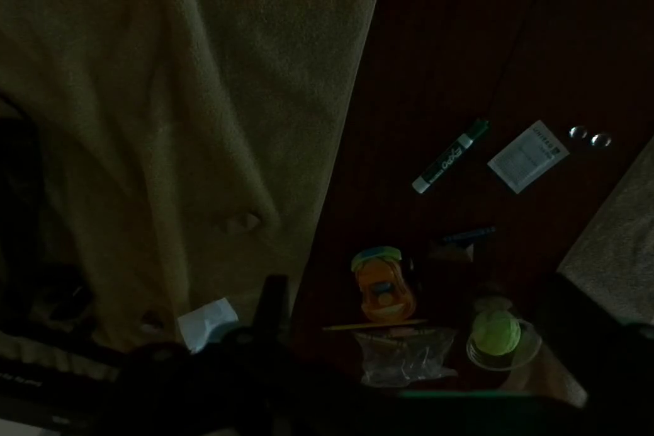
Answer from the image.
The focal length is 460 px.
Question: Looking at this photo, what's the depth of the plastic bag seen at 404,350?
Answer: Approximately 29.1 in.

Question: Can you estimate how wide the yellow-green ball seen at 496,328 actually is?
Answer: The yellow-green ball seen at 496,328: about 2.4 in.

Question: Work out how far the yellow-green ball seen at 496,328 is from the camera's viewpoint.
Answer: Around 24.1 in.

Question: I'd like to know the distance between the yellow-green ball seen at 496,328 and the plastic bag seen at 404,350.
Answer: I get 6.9 in.

